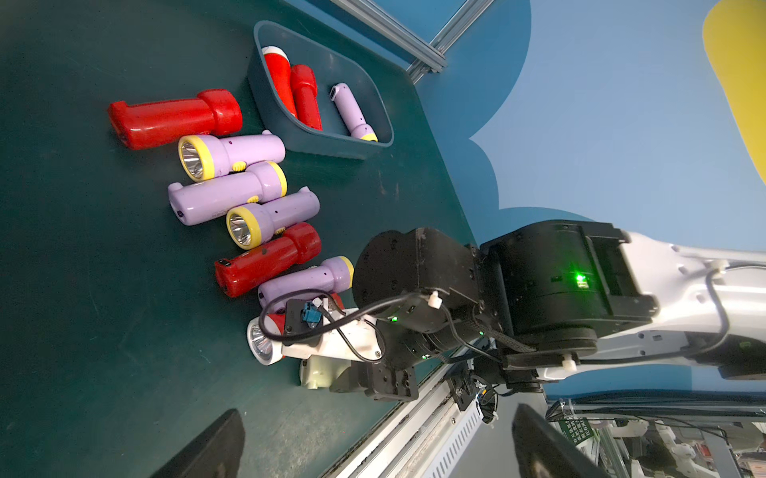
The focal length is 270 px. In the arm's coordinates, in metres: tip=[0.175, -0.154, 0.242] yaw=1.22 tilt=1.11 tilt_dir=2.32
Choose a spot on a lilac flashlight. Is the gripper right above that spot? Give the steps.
Lilac flashlight: at (200, 201)
Going straight down, the gripper lands at: (212, 396)
Error right in the picture ≈ -0.057 m
Error up in the picture ≈ 0.162 m
Picture right, in the arm's axes = (cos(yaw), sin(yaw)) = (cos(1.22), sin(1.22)) = (0.344, 0.939)
Picture up, in the arm's axes = (-sin(yaw), cos(yaw)) = (-0.939, 0.344)
Move = error right * picture right + error up * picture up = -0.057 * (0.344, 0.939) + 0.162 * (-0.939, 0.344) = (-0.172, 0.002) m
Target = tip + move = (0.175, -0.154) + (-0.172, 0.002) = (0.003, -0.152) m
Length of the move = sqrt((-0.172)^2 + 0.002^2) = 0.172 m
Lined up (within 0.02 m)? 0.172 >= 0.02, so no
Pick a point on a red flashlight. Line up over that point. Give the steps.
Red flashlight: at (243, 273)
Going straight down, the gripper lands at: (212, 396)
Error right in the picture ≈ -0.004 m
Error up in the picture ≈ 0.107 m
Picture right, in the arm's axes = (cos(yaw), sin(yaw)) = (cos(1.22), sin(1.22)) = (0.344, 0.939)
Picture up, in the arm's axes = (-sin(yaw), cos(yaw)) = (-0.939, 0.344)
Move = error right * picture right + error up * picture up = -0.004 * (0.344, 0.939) + 0.107 * (-0.939, 0.344) = (-0.102, 0.033) m
Target = tip + move = (0.175, -0.154) + (-0.102, 0.033) = (0.073, -0.121) m
Length of the move = sqrt((-0.102)^2 + 0.033^2) = 0.107 m
Lined up already (within 0.02 m)? 0.107 >= 0.02, so no
